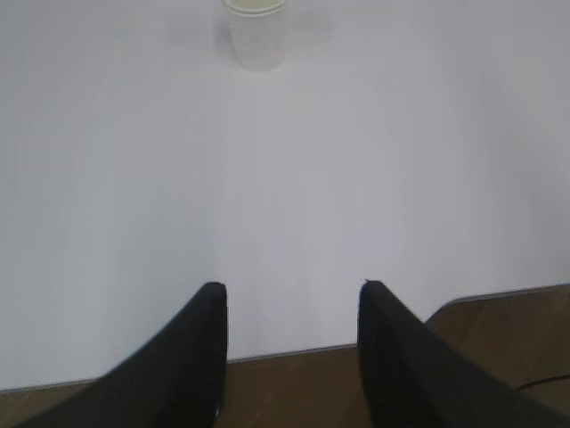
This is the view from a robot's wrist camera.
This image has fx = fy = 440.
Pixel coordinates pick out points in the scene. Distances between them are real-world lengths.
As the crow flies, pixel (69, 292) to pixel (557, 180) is 17 inches.
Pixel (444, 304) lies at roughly 14 inches from the camera.
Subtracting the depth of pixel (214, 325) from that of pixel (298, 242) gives 11 inches.
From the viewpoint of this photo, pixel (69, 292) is 14 inches away.
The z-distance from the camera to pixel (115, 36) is 19 inches.
